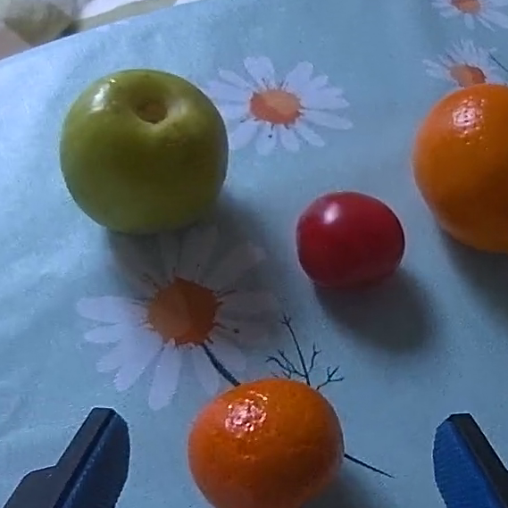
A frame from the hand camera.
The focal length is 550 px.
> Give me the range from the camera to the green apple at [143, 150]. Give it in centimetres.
14.3 centimetres.
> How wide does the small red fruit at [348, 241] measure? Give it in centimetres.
3.3 centimetres.
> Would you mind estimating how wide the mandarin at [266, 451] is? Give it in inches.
1.4 inches.
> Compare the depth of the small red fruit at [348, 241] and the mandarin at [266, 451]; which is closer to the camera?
The mandarin.
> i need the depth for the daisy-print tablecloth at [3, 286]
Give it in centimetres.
16.4 centimetres.
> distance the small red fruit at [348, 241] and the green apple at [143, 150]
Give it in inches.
2.5 inches.
